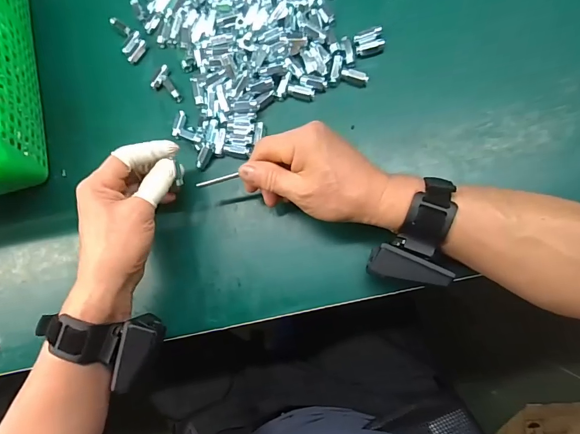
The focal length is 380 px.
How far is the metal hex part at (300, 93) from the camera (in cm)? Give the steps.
Edges: (286, 89), (315, 95)
Physical span ≈ 3.0 cm
Span in the image = √((315 − 286)² + (95 − 89)²) = 30 px
Distance from the camera = focal length × physical span ÷ span in the image = 380 × 3.0 ÷ 30 = 38.0 cm
